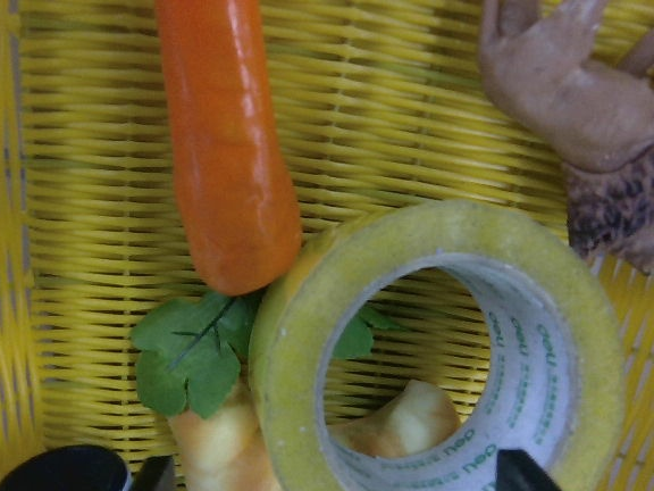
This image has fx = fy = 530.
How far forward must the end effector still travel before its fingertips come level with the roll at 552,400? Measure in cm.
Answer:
About 0.8 centimetres
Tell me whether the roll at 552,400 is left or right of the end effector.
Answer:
Right
